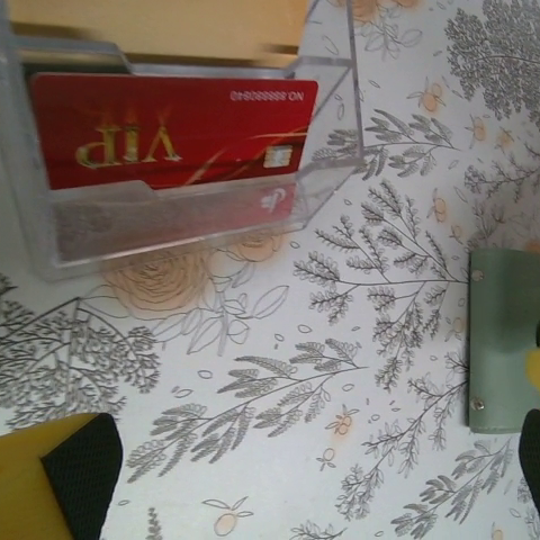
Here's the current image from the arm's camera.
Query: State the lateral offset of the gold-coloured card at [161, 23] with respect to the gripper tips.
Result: Close to 44 mm to the left.
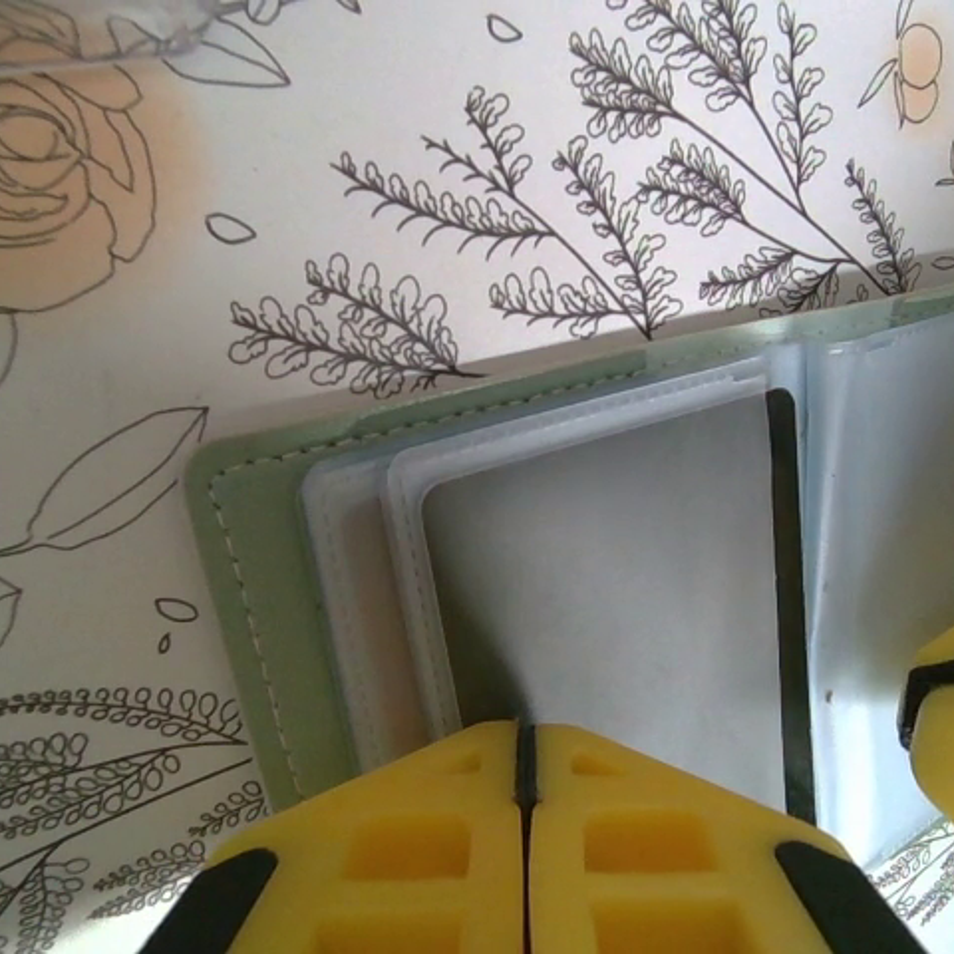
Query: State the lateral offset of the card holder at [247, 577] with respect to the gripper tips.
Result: Close to 31 mm to the left.
